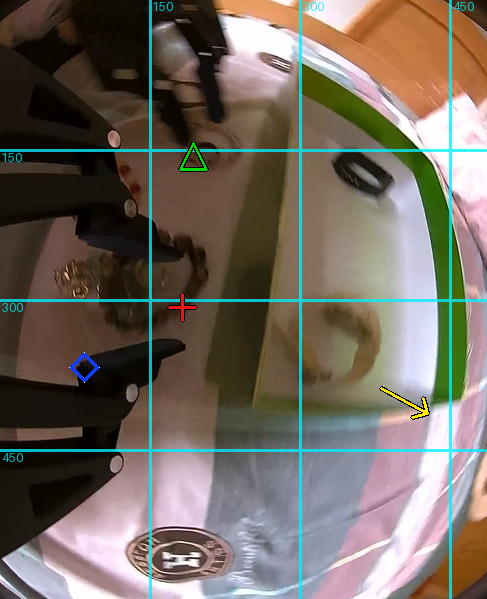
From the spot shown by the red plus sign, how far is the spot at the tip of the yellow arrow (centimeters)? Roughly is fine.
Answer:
Around 30cm, point to point.
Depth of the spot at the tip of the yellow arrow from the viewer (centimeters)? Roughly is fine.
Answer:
Close to 21cm.
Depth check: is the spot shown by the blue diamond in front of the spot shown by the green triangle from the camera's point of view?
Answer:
yes
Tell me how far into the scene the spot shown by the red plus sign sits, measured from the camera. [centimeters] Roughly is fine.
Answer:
Roughly 14cm.
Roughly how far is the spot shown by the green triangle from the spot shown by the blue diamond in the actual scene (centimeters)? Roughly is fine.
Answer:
Somewhere around 17cm.
